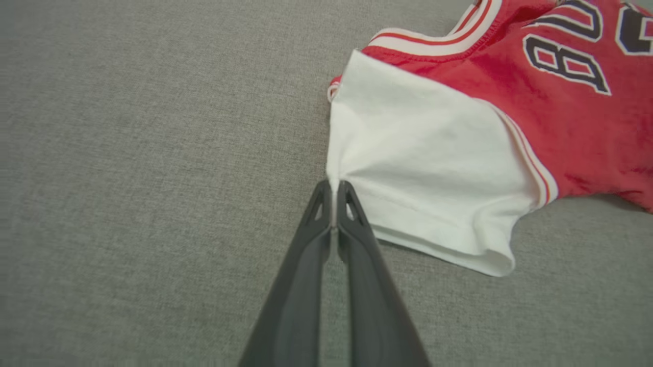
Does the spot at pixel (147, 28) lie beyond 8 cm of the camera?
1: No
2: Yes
2: Yes
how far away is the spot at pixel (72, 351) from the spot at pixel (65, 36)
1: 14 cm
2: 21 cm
2: 21 cm
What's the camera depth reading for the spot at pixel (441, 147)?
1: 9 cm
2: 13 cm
2: 13 cm
